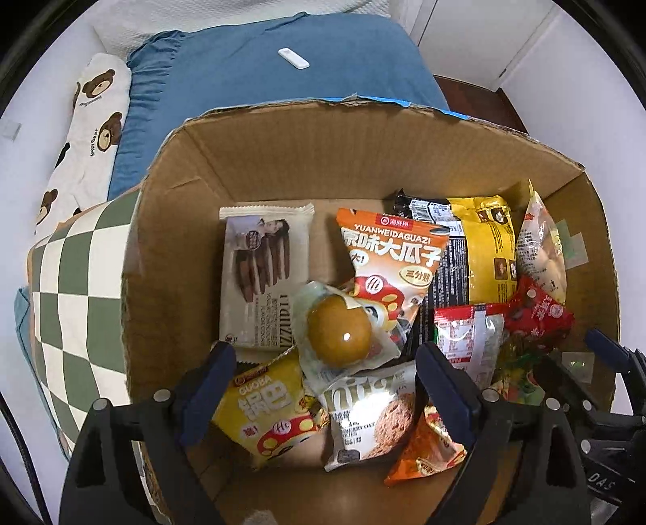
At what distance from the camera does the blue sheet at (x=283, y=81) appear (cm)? 61.8 cm
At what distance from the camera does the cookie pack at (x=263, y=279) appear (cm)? 16.4 cm
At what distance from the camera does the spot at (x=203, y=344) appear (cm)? 14.7 cm
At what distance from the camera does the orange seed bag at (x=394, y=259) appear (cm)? 15.8 cm
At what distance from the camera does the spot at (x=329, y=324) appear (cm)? 14.1 cm
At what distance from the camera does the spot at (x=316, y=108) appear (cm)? 11.1 cm
